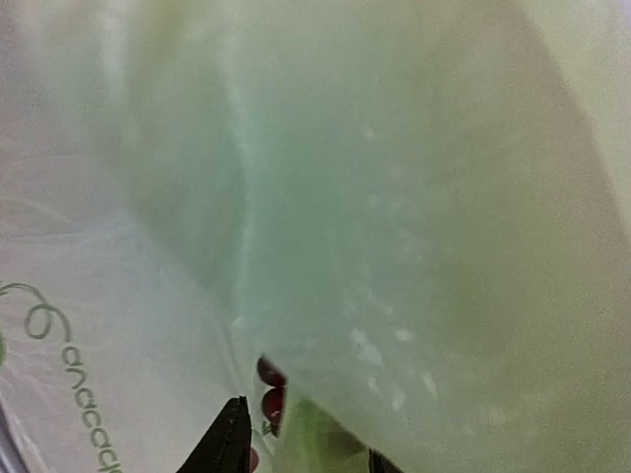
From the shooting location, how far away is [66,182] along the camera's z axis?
7.91 inches

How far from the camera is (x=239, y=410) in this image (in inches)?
3.33

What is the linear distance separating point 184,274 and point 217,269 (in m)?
0.02

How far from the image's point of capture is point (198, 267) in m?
0.21

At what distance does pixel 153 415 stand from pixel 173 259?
0.10 m

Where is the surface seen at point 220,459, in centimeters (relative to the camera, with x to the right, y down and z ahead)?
(-2.0, 4.8, 6.3)

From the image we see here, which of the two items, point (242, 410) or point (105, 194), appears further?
point (105, 194)

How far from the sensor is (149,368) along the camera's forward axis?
17.9 centimetres

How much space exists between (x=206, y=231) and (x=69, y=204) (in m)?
0.10

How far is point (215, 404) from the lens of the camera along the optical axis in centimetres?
18.1

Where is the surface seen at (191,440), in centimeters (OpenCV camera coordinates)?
(-7.0, 11.7, 17.2)

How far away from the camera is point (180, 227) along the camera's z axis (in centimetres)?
21.2

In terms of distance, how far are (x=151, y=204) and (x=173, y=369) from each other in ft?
0.34

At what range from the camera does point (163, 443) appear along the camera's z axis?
168 mm

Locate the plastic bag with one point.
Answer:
[399, 192]

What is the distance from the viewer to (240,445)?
0.08 m
